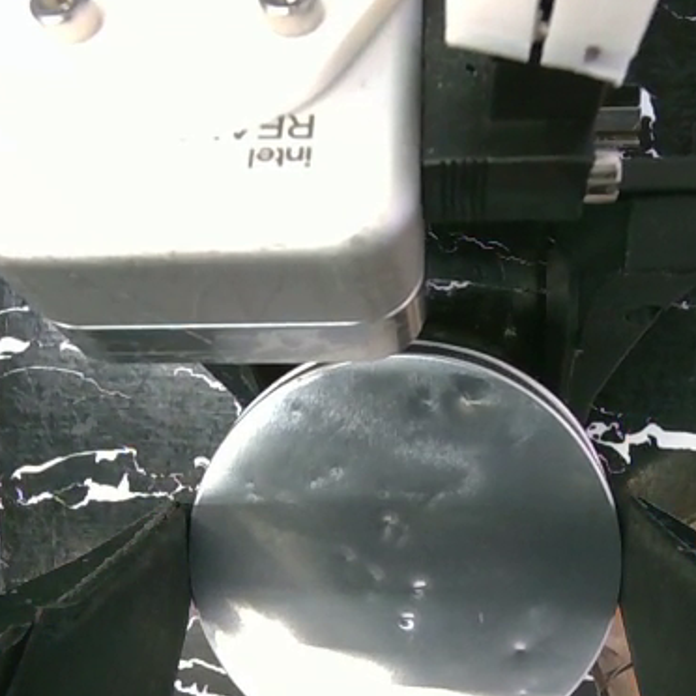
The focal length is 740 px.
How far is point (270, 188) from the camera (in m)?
0.06
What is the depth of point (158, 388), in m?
0.24
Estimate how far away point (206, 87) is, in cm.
6.0
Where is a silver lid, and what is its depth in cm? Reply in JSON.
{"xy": [408, 554], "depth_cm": 13.9}
